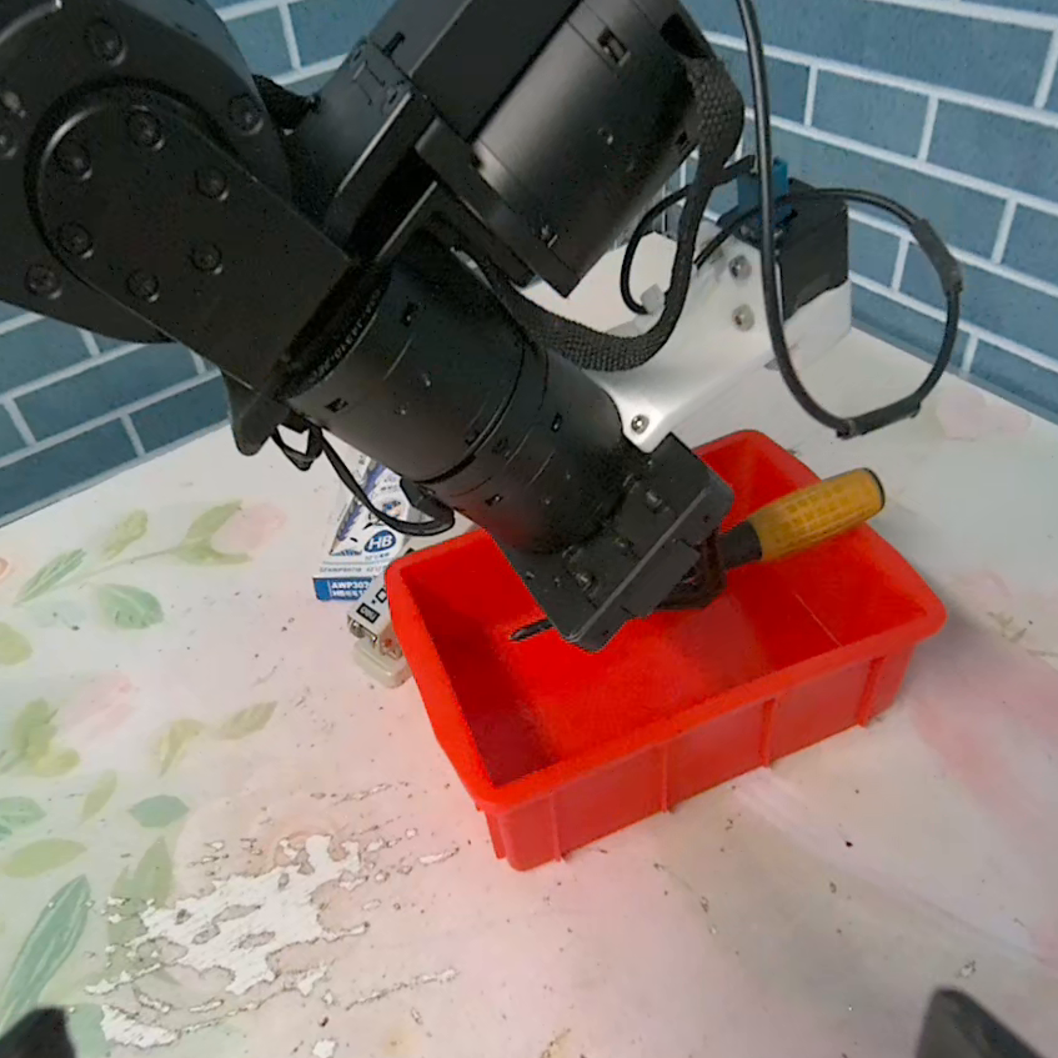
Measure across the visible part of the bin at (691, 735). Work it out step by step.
Physical span ≈ 20.0 cm
Opposite edges: (432, 730), (875, 534)
Apparent span = √((875 - 432)² + (730 - 534)²) = 484 px
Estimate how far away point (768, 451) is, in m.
0.40
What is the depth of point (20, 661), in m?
0.46
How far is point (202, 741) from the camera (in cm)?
40.6
